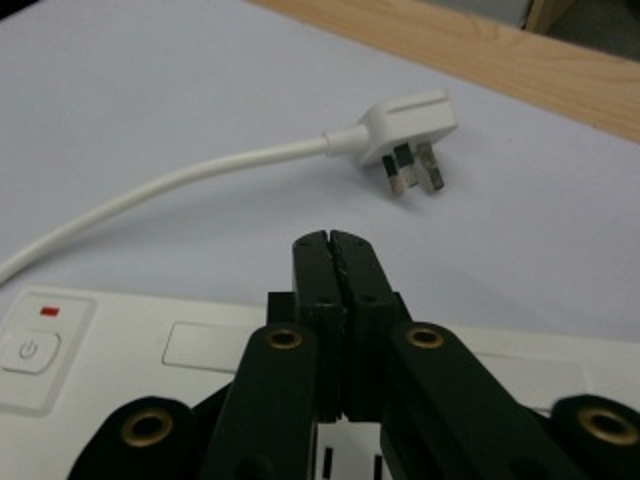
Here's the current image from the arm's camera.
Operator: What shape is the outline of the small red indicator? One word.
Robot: Rectangular
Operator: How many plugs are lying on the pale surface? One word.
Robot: One
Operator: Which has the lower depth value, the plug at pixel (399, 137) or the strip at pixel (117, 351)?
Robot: strip
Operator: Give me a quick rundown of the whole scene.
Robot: A black gripper with closed fingers reaches in from the bottom, over a white panel with a switch on it. Past it, a white plug on a cable lies on a pale surface, with a wood-toned strip along the top right.
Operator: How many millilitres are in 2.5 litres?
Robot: 2500 millilitres
